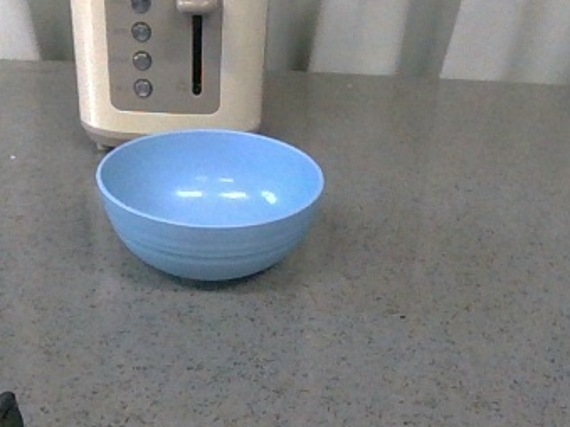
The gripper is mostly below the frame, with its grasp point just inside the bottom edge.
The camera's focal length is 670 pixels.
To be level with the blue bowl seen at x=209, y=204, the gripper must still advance 34.5 centimeters.
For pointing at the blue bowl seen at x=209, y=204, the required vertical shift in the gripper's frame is down.
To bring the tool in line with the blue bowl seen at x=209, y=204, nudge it left.
